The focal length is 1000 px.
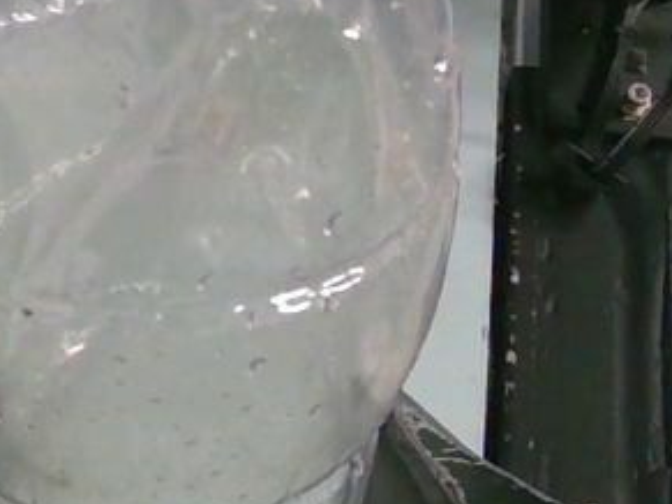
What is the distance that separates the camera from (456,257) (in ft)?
1.325

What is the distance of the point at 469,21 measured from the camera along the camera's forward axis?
1.482ft

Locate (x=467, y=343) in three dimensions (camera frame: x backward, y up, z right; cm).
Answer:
(-38.7, -3.5, 4.8)

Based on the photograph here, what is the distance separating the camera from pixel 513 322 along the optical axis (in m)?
0.390

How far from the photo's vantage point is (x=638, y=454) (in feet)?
1.219

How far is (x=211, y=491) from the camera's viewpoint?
8.1cm

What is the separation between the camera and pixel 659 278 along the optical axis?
0.402 metres

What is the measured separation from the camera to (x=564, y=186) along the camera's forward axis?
1.368 feet

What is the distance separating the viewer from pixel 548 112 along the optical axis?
42.3cm

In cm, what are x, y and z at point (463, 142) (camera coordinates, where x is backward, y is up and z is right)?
(-42.5, 4.5, 5.1)

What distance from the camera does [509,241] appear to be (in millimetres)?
405
